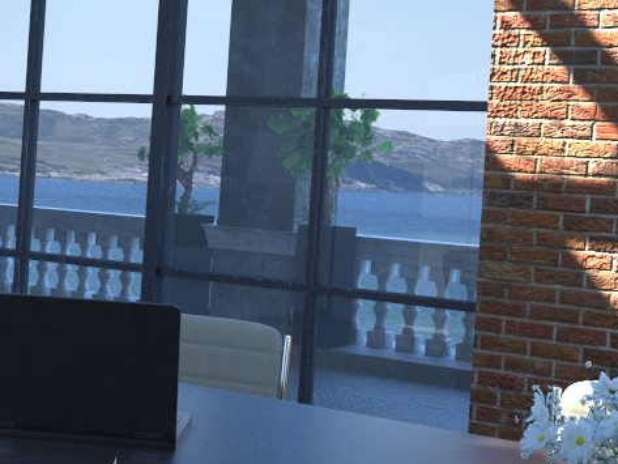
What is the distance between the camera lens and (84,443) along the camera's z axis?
7.24 ft

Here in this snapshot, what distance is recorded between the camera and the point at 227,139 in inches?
214

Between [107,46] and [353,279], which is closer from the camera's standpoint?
[353,279]

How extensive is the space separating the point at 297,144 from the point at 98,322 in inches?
125

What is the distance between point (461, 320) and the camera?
4910 millimetres

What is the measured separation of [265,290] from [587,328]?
166 centimetres

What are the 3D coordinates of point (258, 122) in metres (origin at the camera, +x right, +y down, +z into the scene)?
(-0.24, -0.51, 5.36)

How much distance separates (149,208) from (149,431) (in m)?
3.44

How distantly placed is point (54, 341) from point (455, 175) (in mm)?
2992

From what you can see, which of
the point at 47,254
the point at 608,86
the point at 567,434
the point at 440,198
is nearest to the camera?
the point at 567,434

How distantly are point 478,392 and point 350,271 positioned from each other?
99 centimetres

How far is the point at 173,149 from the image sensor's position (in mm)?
5588

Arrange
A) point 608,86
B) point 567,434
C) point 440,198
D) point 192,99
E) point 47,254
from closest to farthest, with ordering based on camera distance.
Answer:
point 567,434
point 608,86
point 440,198
point 192,99
point 47,254

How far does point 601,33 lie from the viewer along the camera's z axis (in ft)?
13.6

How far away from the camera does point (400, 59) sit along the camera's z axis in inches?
198

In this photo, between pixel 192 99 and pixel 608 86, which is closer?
pixel 608 86

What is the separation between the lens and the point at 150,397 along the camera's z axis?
2187 millimetres

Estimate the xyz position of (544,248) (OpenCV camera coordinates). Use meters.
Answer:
(0.85, 0.06, 4.25)

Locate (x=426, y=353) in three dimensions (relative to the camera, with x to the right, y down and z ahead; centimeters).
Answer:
(50, 51, 498)

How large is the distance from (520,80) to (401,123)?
0.84 meters

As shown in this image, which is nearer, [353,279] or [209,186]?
[353,279]

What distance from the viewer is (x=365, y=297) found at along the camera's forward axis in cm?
507

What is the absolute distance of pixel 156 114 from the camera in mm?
5555
